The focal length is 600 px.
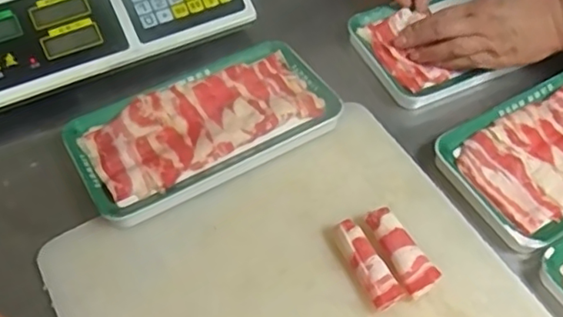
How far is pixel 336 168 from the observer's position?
56.4 cm

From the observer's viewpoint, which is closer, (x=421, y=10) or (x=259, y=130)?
(x=259, y=130)

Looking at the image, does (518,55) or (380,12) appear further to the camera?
(380,12)

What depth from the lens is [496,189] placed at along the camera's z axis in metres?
0.553

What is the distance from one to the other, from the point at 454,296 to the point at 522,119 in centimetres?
21.1

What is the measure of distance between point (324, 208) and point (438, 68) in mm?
220

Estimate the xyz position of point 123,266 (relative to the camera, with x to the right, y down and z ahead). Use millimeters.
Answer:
(-131, 90, 495)

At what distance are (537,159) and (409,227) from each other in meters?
0.148

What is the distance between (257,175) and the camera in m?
0.553

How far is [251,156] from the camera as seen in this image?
1.814 ft

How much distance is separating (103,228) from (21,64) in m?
0.201

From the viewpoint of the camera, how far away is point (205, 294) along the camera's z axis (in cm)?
48.2

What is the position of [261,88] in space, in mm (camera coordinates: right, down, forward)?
(-20, -72, 611)

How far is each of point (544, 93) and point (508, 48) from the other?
0.063 m

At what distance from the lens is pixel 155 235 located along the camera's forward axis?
1.679 feet

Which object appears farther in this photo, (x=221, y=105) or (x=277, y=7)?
(x=277, y=7)

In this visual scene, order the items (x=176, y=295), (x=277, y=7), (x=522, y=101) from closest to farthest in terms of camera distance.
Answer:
(x=176, y=295), (x=522, y=101), (x=277, y=7)

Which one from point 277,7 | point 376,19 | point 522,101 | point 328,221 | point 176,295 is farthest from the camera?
point 277,7

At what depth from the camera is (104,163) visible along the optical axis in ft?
1.774

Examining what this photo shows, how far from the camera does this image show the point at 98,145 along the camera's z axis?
0.557 m

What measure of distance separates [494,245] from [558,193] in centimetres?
7.9

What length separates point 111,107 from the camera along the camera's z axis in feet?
1.919

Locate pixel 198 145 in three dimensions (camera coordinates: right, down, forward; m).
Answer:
(-0.076, -0.012, 0.547)
